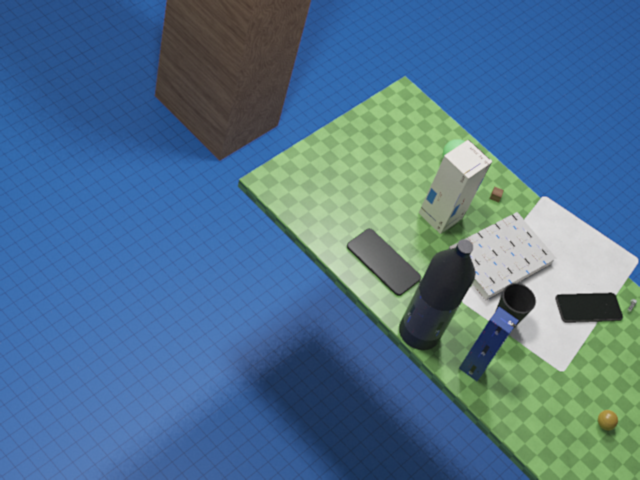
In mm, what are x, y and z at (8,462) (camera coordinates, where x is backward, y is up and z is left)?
(-2919, -561, 785)

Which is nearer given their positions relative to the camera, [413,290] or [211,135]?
[413,290]

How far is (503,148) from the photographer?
385.4 centimetres

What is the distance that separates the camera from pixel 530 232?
2506 millimetres

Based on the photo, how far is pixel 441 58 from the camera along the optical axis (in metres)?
4.034

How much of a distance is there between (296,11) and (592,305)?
1285mm

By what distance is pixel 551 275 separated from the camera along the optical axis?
248.2 centimetres

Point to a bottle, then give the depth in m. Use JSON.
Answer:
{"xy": [438, 296], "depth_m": 2.152}

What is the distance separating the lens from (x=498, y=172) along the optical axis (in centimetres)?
261.7

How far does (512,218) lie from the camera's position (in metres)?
2.518

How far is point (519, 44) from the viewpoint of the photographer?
415.3cm

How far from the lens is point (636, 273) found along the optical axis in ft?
12.032

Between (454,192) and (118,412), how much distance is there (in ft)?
3.902

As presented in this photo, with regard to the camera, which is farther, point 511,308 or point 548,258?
point 548,258

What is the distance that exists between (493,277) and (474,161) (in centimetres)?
25.2

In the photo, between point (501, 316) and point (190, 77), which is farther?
point (190, 77)

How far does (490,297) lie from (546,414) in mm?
275

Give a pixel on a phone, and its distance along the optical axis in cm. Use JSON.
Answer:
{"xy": [588, 307], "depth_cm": 244.3}

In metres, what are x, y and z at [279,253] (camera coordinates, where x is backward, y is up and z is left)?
(-3.439, -0.040, 0.120)
